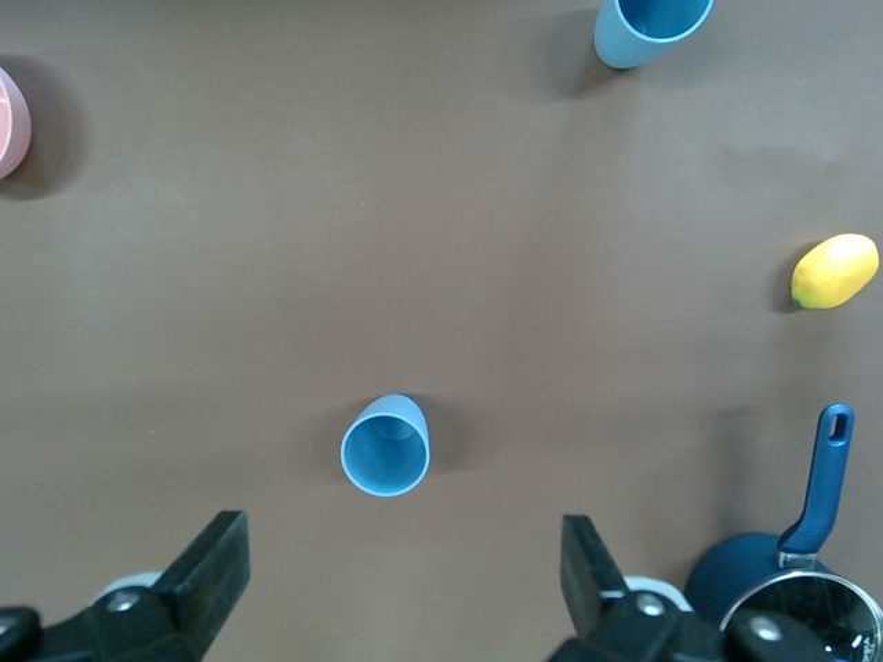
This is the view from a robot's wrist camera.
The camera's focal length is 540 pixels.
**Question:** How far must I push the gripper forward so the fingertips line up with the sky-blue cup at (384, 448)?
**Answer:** The remaining forward travel before the fingers are even with the sky-blue cup at (384, 448) is 374 mm.

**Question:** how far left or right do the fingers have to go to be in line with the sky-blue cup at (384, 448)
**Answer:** The sideways correction needed to align the end effector with the sky-blue cup at (384, 448) is 48 mm to the left.

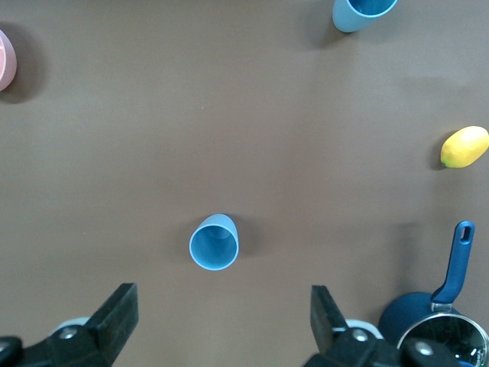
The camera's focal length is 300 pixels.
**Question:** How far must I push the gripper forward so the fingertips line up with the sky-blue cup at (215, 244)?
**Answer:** The remaining forward travel before the fingers are even with the sky-blue cup at (215, 244) is 375 mm.

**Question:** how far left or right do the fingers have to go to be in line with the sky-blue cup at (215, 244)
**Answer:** The sideways correction needed to align the end effector with the sky-blue cup at (215, 244) is 43 mm to the left.

